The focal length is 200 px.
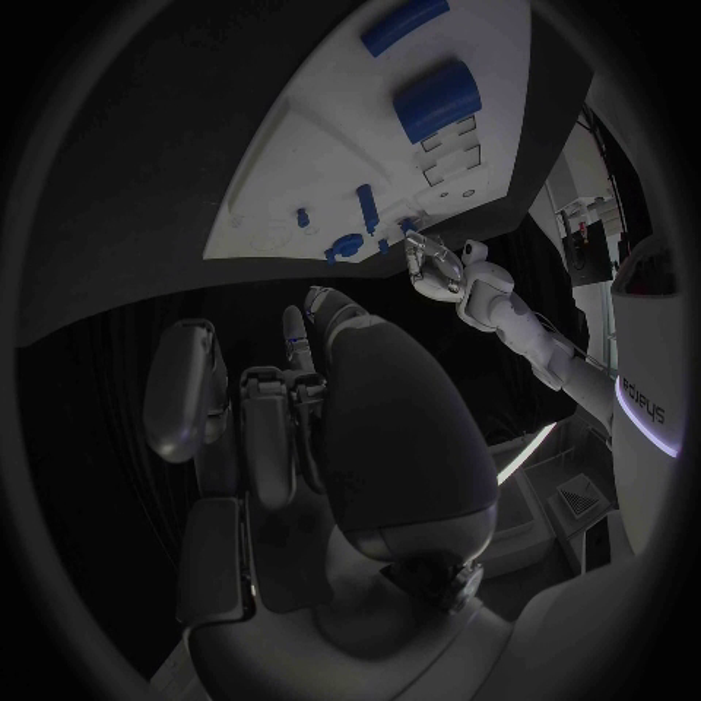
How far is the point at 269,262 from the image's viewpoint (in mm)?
337

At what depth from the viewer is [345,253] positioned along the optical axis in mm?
365

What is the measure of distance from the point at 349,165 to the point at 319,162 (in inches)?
1.24

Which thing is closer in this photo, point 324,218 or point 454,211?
point 324,218

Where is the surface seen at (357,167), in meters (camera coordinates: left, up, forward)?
(-0.011, 0.141, 0.157)

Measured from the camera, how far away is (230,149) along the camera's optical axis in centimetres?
11.1

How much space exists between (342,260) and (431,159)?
0.323 metres

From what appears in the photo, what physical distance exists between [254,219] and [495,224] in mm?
605

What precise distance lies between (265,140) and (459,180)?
0.817ft

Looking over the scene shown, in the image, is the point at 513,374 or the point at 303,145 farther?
the point at 513,374

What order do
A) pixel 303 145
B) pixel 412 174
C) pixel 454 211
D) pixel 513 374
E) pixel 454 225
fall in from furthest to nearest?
pixel 513 374 → pixel 454 225 → pixel 454 211 → pixel 412 174 → pixel 303 145

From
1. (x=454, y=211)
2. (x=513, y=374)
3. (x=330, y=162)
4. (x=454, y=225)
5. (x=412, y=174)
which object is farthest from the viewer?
(x=513, y=374)

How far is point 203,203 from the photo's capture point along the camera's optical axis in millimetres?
148

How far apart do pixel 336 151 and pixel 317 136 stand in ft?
0.080

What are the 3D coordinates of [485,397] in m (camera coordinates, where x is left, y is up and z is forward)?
(-0.830, -0.229, 0.976)

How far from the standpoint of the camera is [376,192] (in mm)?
200

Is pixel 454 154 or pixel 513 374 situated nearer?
pixel 454 154

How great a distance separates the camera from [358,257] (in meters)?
0.473

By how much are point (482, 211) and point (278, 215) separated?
0.425m

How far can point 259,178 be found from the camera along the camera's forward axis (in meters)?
0.131

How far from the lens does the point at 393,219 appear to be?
302 mm

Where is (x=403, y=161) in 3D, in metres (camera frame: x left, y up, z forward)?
(-0.064, 0.167, 0.172)

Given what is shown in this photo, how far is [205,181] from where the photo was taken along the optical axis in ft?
0.413
